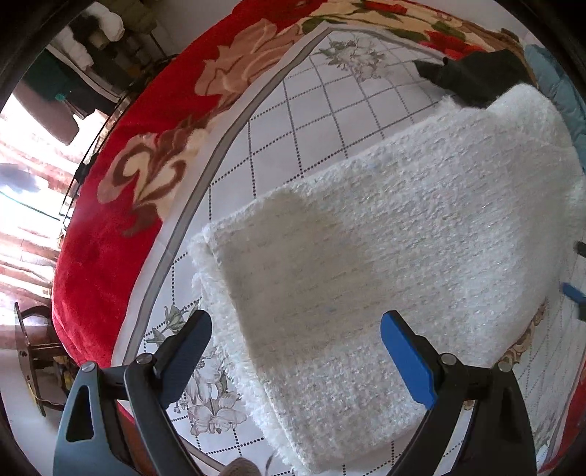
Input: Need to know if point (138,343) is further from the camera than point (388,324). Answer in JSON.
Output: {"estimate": true}
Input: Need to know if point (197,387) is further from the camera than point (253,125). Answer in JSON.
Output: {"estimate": false}
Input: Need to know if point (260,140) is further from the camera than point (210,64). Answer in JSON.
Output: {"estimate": false}
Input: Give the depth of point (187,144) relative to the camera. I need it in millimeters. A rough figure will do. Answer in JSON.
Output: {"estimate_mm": 277}
